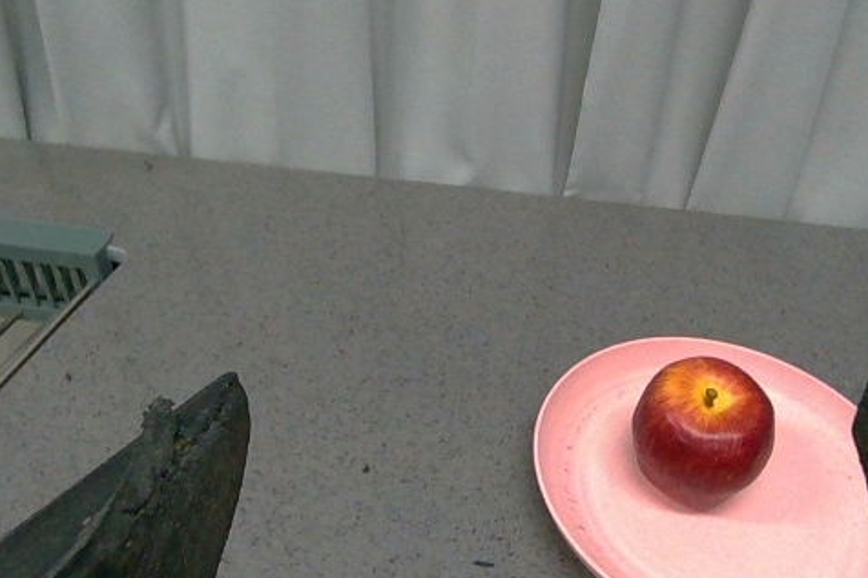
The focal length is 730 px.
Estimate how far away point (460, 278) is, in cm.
62.9
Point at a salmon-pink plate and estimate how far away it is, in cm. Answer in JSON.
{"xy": [781, 571], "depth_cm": 39.9}
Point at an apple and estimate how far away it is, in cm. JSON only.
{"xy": [704, 416], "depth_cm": 40.0}
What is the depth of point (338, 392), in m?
0.50
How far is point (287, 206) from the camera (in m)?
0.72
